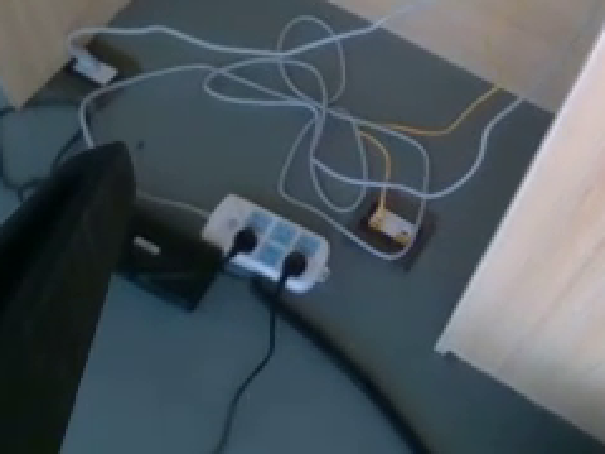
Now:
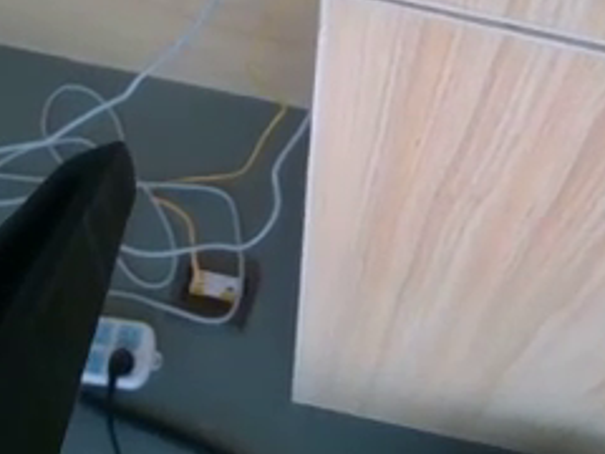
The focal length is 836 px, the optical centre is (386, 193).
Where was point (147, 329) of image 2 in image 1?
[324, 243]
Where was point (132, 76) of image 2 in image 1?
[365, 23]
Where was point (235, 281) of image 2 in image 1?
[411, 227]
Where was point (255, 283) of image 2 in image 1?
[430, 233]
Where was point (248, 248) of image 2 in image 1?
[432, 199]
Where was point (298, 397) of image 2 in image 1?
[446, 342]
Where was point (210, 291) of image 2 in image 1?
[387, 229]
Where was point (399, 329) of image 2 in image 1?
[580, 285]
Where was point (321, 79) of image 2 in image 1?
out of view
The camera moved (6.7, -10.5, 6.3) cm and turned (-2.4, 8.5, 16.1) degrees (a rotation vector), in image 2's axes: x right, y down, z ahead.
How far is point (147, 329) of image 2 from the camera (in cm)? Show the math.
In image 1: (324, 243)
Lens distortion: small
Without the rotation = (324, 243) rotated by (2.4, -8.5, -16.1) degrees = (211, 242)
Disparity in y = 242 − 329 = -87 px
Pixels from centre = 242 − 193 = 49 px
Depth = (focal length × move down − pixels from centre × move ahead) / disparity = (836 × (-10.5) − 49 × 6.3) / (-87) = (-8778 − 308.7) / (-87) = -9086.7 / (-87) = 104.4 cm
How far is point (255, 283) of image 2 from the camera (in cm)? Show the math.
In image 1: (430, 233)
Lens distortion: small
Without the rotation = (430, 233) rotated by (2.4, -8.5, -16.1) degrees = (312, 202)
Disparity in y = 202 − 283 = -81 px
Pixels from centre = 202 − 193 = 9 px
Depth = (focal length × move down − pixels from centre × move ahead) / disparity = (836 × (-10.5) − 9 × 6.3) / (-81) = (-8778 − 56.7) / (-81) = -8834.7 / (-81) = 109.1 cm
